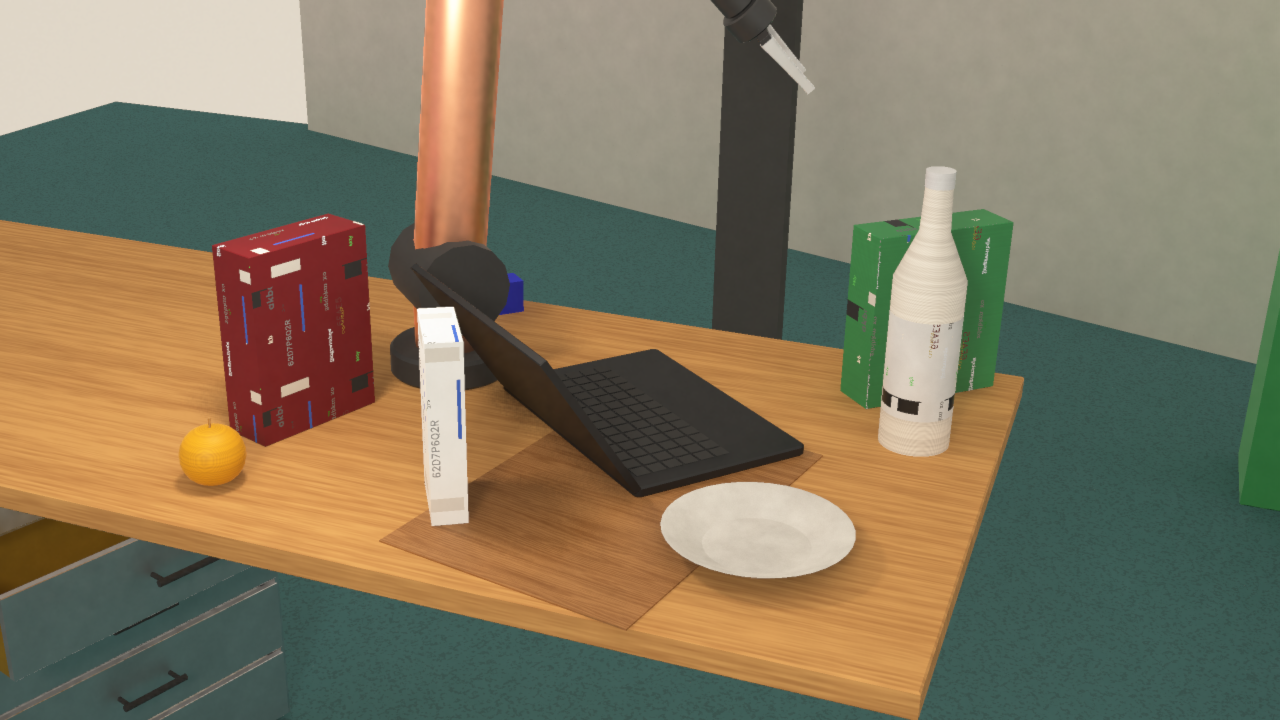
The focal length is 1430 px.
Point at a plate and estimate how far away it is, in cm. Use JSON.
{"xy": [758, 530], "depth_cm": 135.2}
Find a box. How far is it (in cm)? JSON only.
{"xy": [443, 415], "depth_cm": 131.2}
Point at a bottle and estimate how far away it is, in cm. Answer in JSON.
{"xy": [924, 330], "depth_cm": 146.2}
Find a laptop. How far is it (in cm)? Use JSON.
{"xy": [628, 407], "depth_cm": 158.3}
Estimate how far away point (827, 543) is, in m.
1.319
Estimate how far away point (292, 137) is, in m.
6.542
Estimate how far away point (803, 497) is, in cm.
138.1
